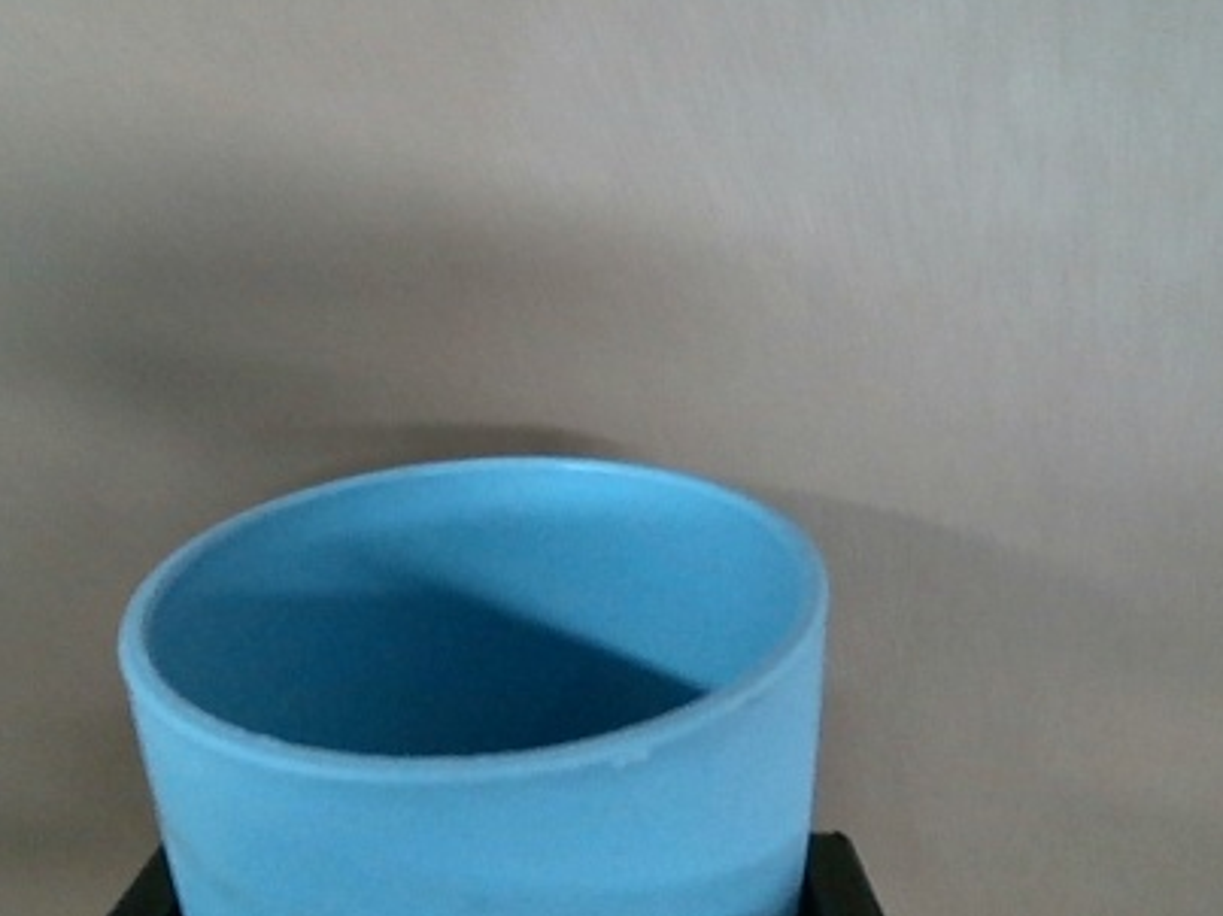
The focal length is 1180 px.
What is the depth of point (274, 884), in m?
0.116
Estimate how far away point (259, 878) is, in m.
0.117
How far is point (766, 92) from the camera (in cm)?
16.8
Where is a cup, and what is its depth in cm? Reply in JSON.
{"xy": [474, 717], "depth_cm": 18.0}
